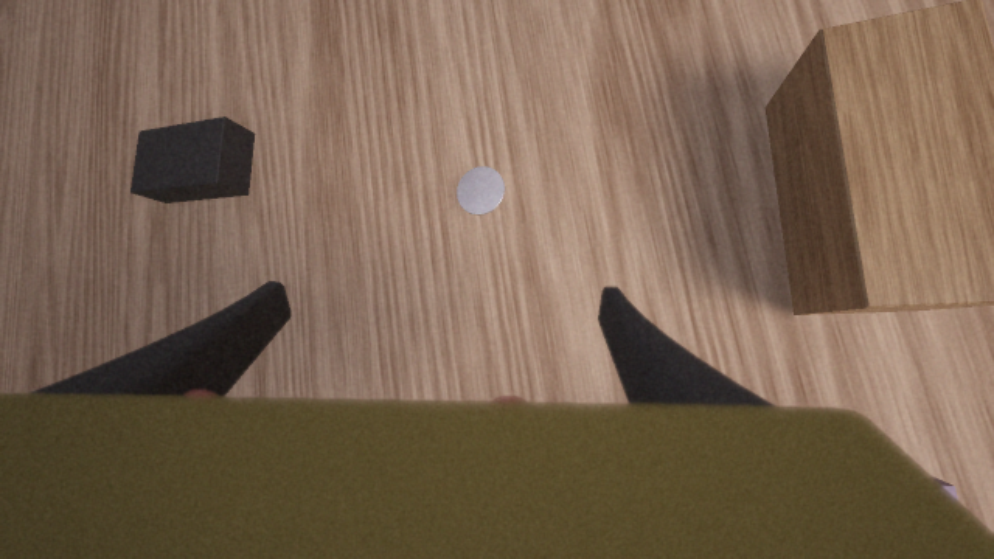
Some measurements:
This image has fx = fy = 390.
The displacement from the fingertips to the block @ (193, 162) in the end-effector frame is 16.5 cm left, 1.3 cm up and 13.9 cm forward.
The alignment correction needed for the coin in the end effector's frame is 0.5 cm right and 0.5 cm up.
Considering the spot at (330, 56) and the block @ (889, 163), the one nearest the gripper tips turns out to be the block @ (889, 163).
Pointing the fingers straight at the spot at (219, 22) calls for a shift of 18.1 cm left and 9.2 cm up.
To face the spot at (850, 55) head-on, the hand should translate 12.5 cm right and 6.2 cm up.
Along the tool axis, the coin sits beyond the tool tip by 10.4 cm.
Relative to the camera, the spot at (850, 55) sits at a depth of 12.2 cm.
